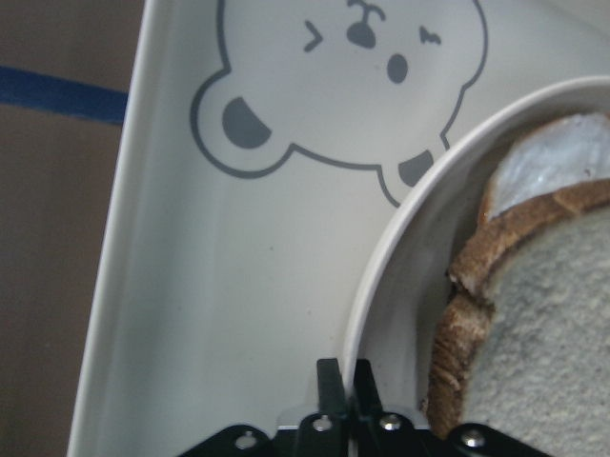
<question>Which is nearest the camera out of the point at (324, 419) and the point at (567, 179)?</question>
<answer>The point at (324, 419)</answer>
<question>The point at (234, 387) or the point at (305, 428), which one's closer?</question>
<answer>The point at (305, 428)</answer>
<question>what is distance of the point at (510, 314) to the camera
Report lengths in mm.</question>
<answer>158 mm</answer>
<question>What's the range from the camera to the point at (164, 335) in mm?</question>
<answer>143 mm</answer>
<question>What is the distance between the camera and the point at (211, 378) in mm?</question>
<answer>151 mm</answer>
